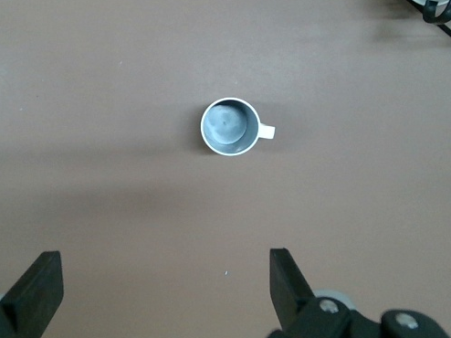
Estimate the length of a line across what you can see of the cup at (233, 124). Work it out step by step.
Physical span ~ 9.3 cm
Opposite edges: (221, 99), (247, 150)
Span in pixels = sqrt((247 - 221)**2 + (150 - 99)**2) = 57 px
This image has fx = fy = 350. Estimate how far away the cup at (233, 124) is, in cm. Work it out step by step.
Depth = focal length * physical span / span in pixels = 350 * 9.3 / 57 = 57.1 cm
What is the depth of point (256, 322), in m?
0.610
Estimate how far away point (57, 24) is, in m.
0.581
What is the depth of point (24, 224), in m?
0.607
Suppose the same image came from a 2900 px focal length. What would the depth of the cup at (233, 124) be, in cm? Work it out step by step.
Depth = focal length * physical span / span in pixels = 2900 * 9.3 / 57 = 473.2 cm
